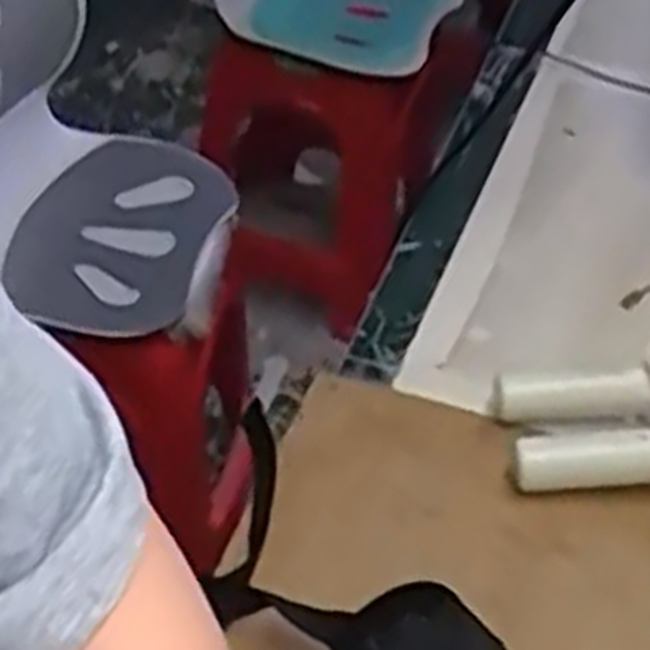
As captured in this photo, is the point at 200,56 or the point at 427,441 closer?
the point at 427,441

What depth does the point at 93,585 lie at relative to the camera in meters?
0.33

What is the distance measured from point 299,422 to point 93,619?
1.605 ft

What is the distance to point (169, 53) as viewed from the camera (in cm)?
236.2

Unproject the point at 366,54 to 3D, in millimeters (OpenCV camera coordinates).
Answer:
(54, -360, 1655)

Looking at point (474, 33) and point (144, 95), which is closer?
point (474, 33)

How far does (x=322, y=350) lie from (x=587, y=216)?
82.7 centimetres

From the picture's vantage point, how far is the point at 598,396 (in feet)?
2.69

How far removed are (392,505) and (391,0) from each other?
3.549 feet

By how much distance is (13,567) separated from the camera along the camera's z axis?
320 mm

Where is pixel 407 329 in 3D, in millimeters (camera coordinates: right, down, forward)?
(57, 3, 868)

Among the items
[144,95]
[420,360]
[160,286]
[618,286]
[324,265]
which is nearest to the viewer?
[420,360]

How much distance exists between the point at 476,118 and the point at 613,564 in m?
0.49

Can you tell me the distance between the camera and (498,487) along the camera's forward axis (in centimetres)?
76.8

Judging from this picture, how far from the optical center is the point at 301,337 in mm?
1809

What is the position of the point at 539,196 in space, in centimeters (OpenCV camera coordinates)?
(17.9, -10.8, 105.7)

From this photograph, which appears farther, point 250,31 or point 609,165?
point 250,31

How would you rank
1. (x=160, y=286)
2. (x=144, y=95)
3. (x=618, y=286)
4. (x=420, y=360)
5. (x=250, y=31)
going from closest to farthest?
(x=420, y=360)
(x=618, y=286)
(x=160, y=286)
(x=250, y=31)
(x=144, y=95)

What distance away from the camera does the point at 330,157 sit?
2041mm

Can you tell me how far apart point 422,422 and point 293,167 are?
1.33 m

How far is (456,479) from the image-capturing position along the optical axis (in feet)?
2.51

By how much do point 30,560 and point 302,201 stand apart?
178.1cm

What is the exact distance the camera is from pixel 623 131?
3.492ft
